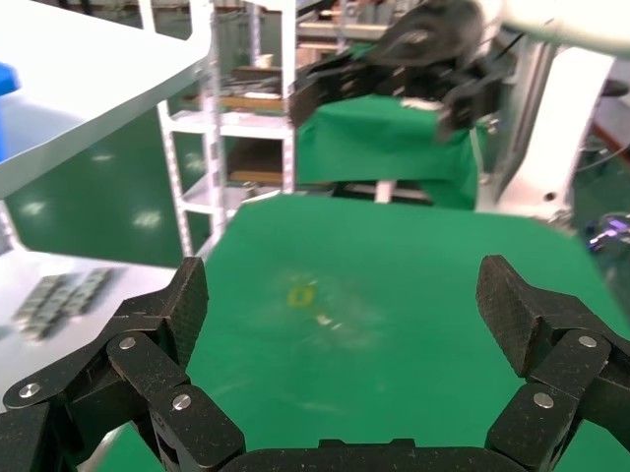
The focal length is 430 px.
Need depth of the surface at (x=467, y=276) from the camera. (Unit: cm)

59.3 centimetres

Does the camera see the surface at (x=534, y=125) from a shorter distance than the surface at (x=363, y=318)? Write 1 for yes and 0 for no.

0

ok so the surface at (x=362, y=288) and the surface at (x=66, y=409), which one is further away from the camera in this shot

The surface at (x=362, y=288)

Is the surface at (x=142, y=170) less than 100 centimetres from the camera? Write 1 for yes and 0 for no.

0

